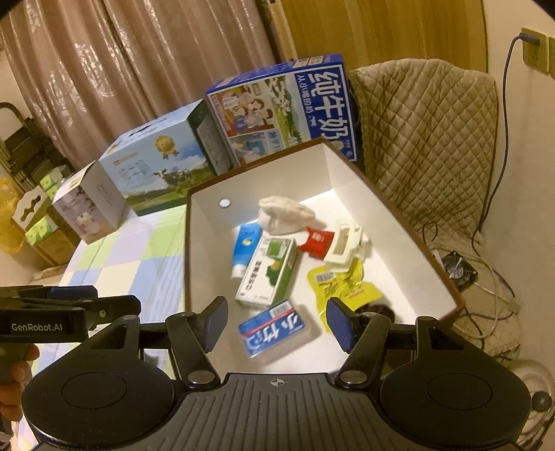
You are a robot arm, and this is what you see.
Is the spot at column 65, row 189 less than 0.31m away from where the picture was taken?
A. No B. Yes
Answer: A
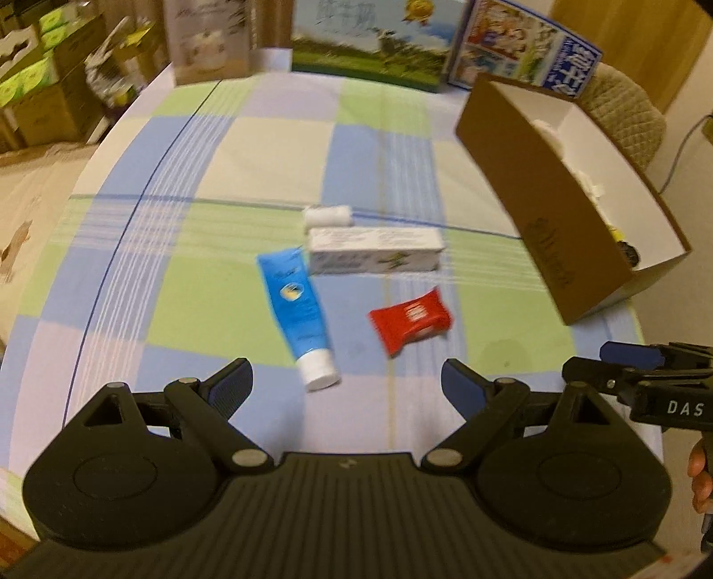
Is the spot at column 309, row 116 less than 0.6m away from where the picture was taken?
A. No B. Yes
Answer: B
